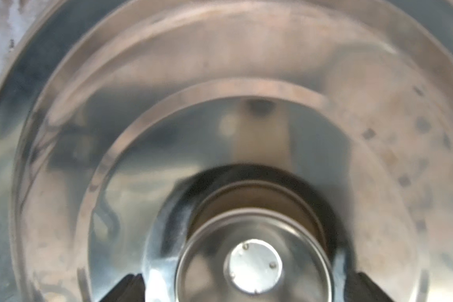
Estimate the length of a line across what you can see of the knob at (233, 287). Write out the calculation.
True size ≈ 5.6 cm
Opposite edges: (175, 287), (331, 287)
Apparent size = 331 - 175 = 156 px
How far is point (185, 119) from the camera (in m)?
0.113
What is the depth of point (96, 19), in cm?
11.1
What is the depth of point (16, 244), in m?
0.128
